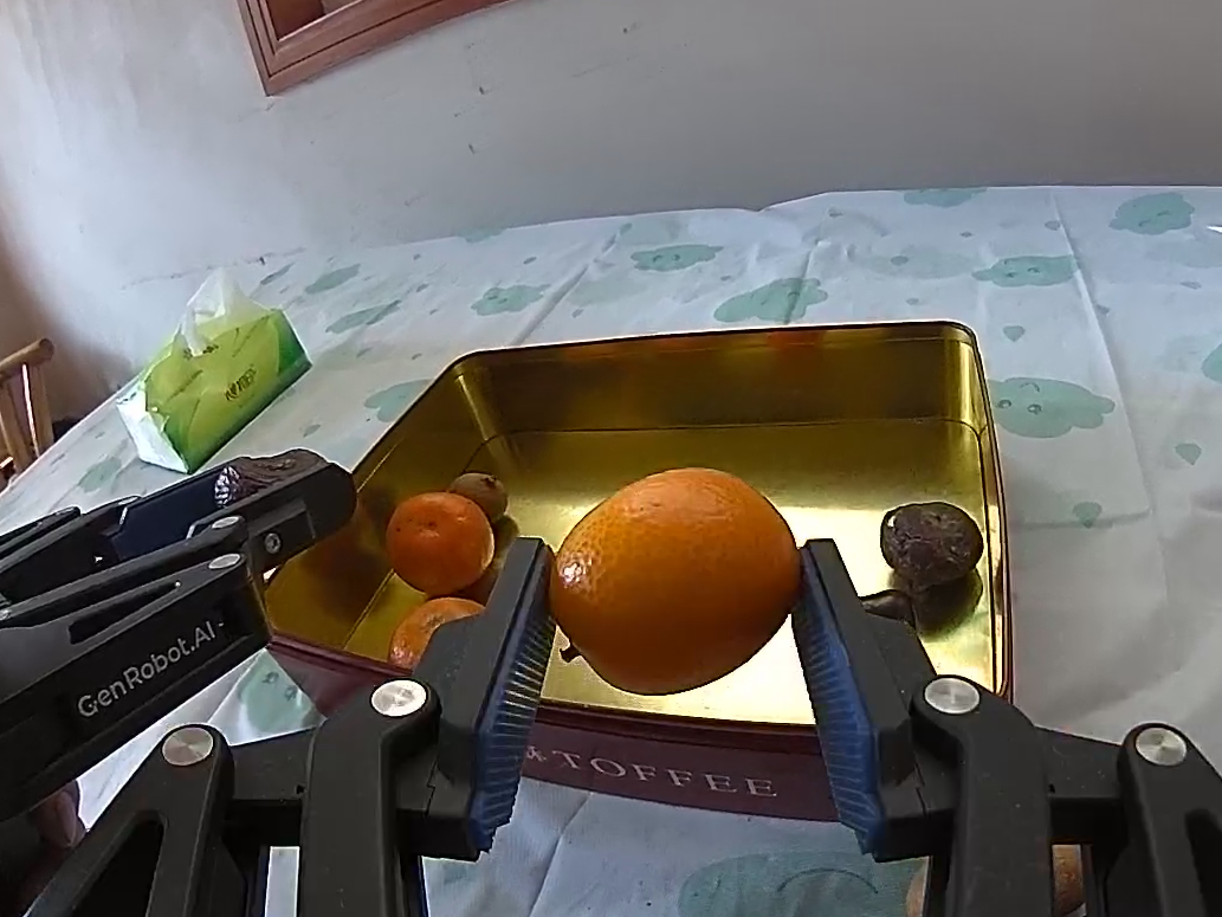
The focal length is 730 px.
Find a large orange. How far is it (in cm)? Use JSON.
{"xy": [679, 574], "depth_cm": 10.1}
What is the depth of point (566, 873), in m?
0.163
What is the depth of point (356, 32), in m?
0.746
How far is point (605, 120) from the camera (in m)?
0.711
